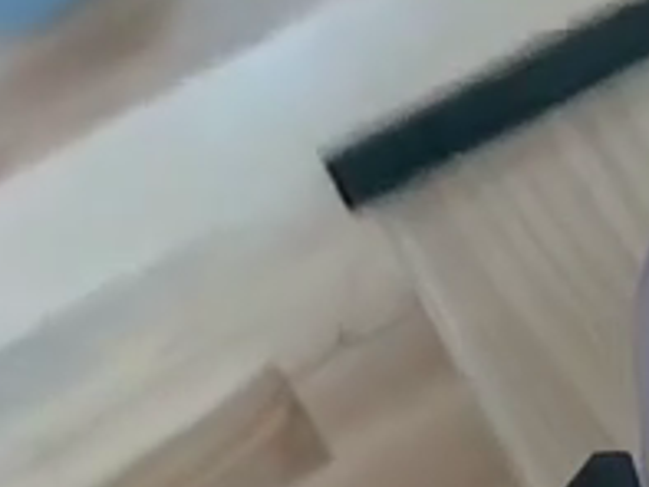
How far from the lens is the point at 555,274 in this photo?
0.702 ft

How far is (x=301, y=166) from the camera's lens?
0.362 m

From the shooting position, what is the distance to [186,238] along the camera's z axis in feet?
1.201

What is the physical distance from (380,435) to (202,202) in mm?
97

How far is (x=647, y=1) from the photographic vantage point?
0.176m

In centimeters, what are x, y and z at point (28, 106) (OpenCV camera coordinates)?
(-8.8, -4.2, 36.6)

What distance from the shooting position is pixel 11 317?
1.218ft

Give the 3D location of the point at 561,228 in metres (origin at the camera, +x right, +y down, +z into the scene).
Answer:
(0.048, -0.003, 0.213)

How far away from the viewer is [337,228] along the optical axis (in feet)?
1.192

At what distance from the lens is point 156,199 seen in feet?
1.200

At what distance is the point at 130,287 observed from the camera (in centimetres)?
36.8

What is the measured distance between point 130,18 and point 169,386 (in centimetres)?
11.8

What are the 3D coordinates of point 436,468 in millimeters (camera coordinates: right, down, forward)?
(39, 78, 367)

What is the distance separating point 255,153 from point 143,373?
81 mm

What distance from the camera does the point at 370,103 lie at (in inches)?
14.16
